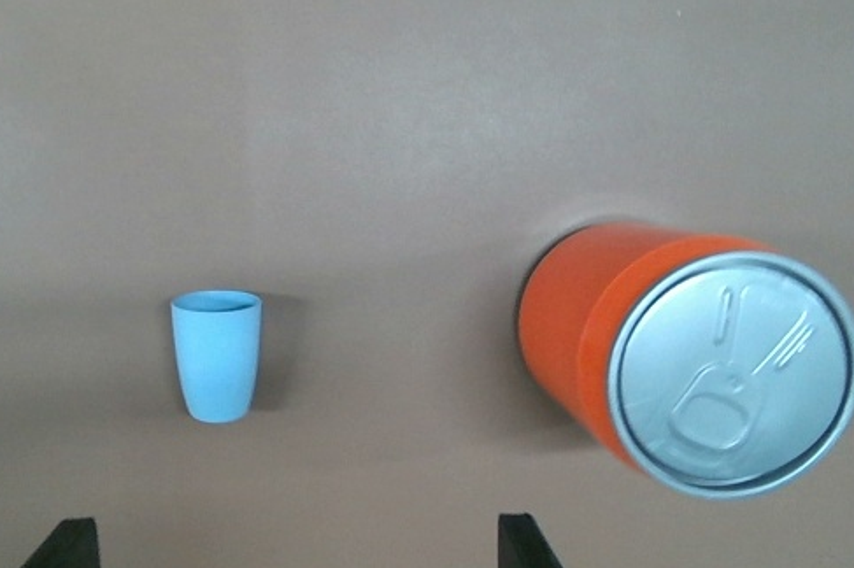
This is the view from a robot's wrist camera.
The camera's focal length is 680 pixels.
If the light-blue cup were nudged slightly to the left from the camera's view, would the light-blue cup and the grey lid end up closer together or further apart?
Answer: further apart
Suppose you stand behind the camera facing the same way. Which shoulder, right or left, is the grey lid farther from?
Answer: left
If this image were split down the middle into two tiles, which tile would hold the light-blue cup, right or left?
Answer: left
